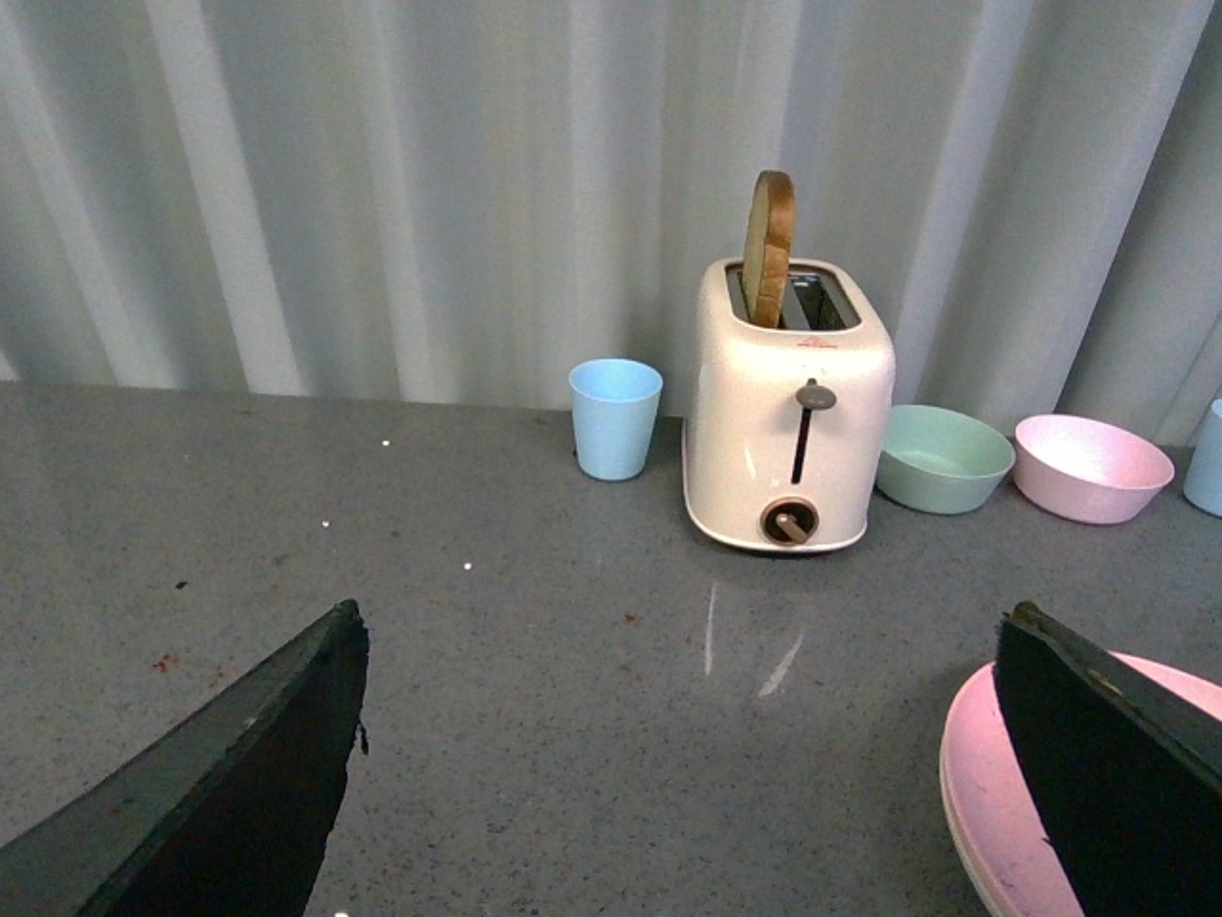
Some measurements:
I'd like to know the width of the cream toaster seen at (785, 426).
The span of the cream toaster seen at (785, 426) from edge to edge is 5.0 in.
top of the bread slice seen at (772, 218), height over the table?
Measured up from the table, the highest point of the bread slice seen at (772, 218) is at 9.7 in.
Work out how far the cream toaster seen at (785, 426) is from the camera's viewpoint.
The camera is separated from the cream toaster seen at (785, 426) by 19.0 in.
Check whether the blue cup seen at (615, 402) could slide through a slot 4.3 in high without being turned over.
Yes.
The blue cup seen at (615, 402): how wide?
The width across the blue cup seen at (615, 402) works out to 2.6 in.
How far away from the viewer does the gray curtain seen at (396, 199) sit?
The depth of the gray curtain seen at (396, 199) is 24.9 in.
